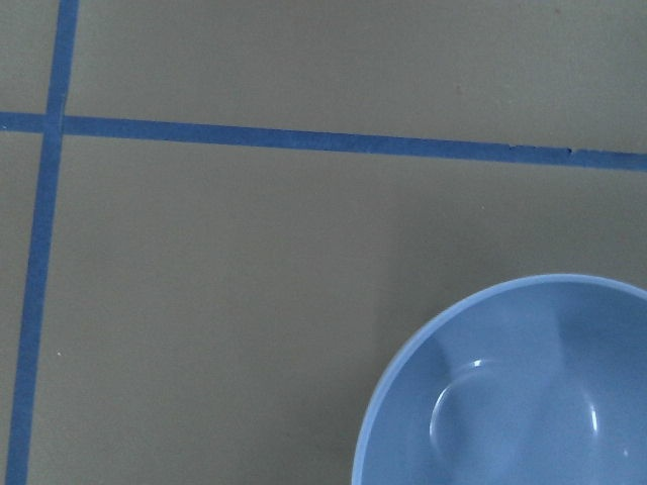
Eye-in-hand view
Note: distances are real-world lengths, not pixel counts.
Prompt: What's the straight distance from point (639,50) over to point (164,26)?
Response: around 252 millimeters

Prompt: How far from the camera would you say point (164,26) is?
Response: around 241 millimeters

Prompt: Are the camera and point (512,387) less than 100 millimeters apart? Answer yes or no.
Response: no

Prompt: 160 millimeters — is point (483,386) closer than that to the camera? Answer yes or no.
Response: no

